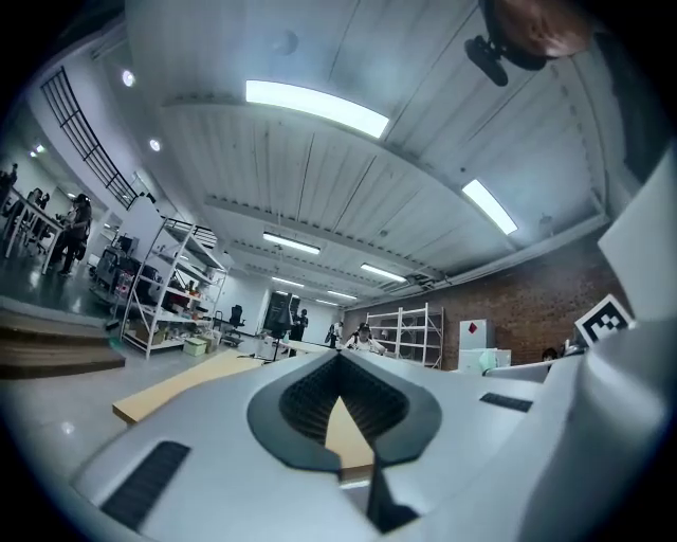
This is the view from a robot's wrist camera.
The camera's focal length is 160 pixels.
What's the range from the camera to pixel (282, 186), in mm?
2268 mm.
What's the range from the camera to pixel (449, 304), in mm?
3562 mm.
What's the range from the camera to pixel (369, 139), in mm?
1279 mm.
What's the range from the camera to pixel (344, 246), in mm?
3212 mm.
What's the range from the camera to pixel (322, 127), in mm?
1203 mm.
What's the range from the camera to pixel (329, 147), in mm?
1597 mm.
